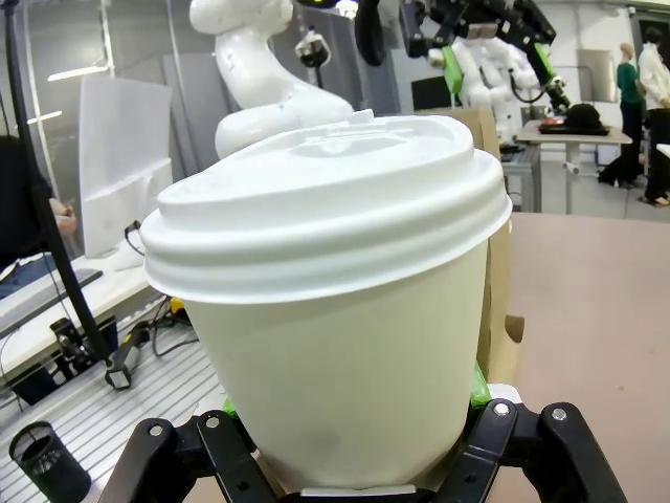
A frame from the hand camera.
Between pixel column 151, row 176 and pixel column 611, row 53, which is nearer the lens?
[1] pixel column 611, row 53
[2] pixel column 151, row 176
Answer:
[2] pixel column 151, row 176
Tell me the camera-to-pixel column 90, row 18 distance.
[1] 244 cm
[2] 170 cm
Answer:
[1] 244 cm
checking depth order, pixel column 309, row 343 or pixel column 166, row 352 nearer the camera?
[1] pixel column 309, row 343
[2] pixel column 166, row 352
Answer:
[1] pixel column 309, row 343
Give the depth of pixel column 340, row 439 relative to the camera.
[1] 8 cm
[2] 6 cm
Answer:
[1] 8 cm
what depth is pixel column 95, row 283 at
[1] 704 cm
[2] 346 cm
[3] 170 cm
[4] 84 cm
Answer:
[4] 84 cm
